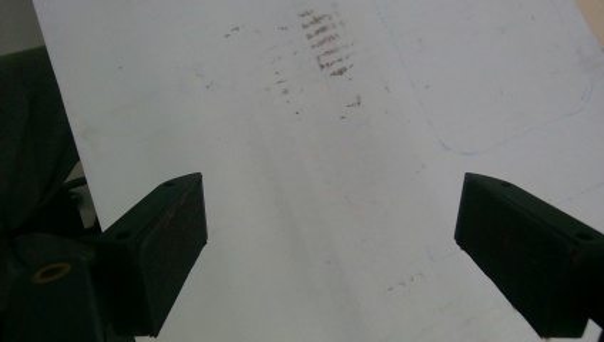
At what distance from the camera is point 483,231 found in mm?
88

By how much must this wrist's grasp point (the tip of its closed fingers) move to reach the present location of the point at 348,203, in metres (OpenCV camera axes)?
(0.032, 0.022, 0.160)

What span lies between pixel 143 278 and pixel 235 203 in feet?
0.669

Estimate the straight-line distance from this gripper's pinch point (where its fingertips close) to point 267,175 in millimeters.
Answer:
162

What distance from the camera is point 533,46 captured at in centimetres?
31.0

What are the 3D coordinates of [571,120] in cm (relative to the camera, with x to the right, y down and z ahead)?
(26.5, -4.9, 30.1)

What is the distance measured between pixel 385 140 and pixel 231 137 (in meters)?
0.138

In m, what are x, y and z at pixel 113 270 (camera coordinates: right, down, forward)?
(-0.038, 0.020, 0.061)

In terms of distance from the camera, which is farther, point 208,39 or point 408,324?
point 208,39

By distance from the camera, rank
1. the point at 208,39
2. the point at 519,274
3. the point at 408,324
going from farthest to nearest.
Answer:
the point at 208,39 → the point at 408,324 → the point at 519,274

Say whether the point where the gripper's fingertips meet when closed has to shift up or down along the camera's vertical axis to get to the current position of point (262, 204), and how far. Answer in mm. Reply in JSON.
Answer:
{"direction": "down", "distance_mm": 23}

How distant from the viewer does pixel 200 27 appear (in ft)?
0.935

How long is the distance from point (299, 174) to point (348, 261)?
0.085 meters

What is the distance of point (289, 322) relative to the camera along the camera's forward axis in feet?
0.834

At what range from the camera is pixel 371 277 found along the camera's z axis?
0.264 meters

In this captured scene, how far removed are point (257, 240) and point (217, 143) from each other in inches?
3.57

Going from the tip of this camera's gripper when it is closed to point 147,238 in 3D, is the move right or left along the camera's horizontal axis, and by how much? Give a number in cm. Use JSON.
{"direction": "left", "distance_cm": 4.1}

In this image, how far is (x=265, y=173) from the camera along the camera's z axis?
0.887ft

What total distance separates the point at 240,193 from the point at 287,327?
0.117 metres

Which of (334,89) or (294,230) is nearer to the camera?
(294,230)

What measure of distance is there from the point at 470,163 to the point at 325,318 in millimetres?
191

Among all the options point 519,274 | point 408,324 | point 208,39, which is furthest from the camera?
point 208,39

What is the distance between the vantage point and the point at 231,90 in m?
0.278

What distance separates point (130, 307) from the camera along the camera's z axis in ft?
0.210

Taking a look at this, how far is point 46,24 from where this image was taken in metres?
0.277

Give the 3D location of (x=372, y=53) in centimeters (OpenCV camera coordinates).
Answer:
(6.8, -11.1, 29.4)
